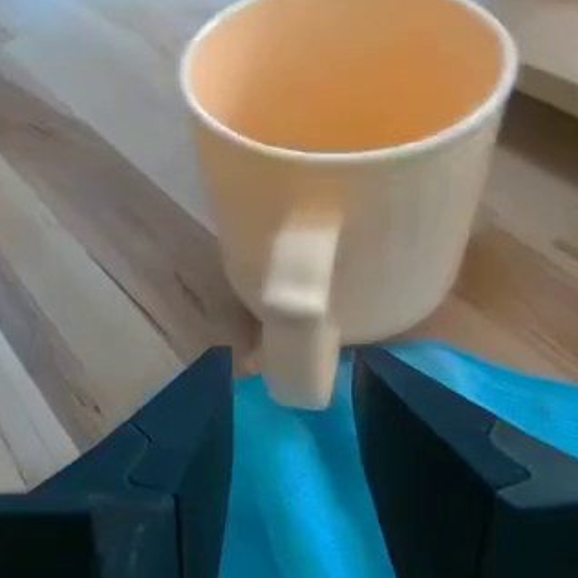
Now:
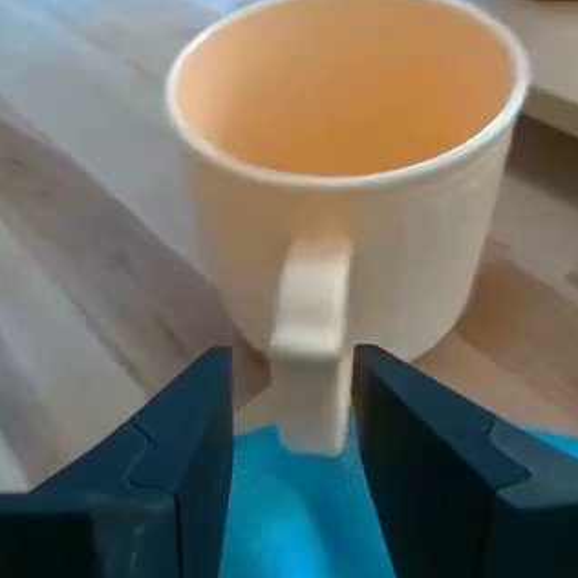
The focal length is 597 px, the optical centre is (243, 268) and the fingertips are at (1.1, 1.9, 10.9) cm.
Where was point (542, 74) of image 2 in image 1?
[536, 55]
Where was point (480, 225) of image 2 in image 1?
[468, 200]
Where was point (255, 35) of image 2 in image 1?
[263, 22]
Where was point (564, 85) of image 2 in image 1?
[558, 63]
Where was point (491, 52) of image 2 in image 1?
[482, 42]
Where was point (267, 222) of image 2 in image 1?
[271, 193]
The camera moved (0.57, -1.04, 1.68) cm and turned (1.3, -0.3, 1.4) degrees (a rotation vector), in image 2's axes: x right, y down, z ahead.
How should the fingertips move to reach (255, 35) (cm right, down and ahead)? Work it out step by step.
In image 1: (263, 22)
Lens distortion: small
Without the rotation = (263, 22) rotated by (-1.3, 0.3, -1.4) degrees = (260, 37)
Disparity in x = 260 - 255 = 5 px, too small to triangulate
Estimated depth ≈ 17.4 cm
Right of the camera = (x - centre x) · depth / focal length = (255 - 243) · 17.4 / 597 = 0.3 cm
Down from the camera = (y - centre y) · depth / focal length = (35 - 268) · 17.4 / 597 = -6.8 cm
Offset = (right, down, depth) - fingertips = (0.3, -6.8, 17.4) - (1.1, 1.9, 10.9) = (-0.8, -8.7, 6.5) cm
Between the fingers? no
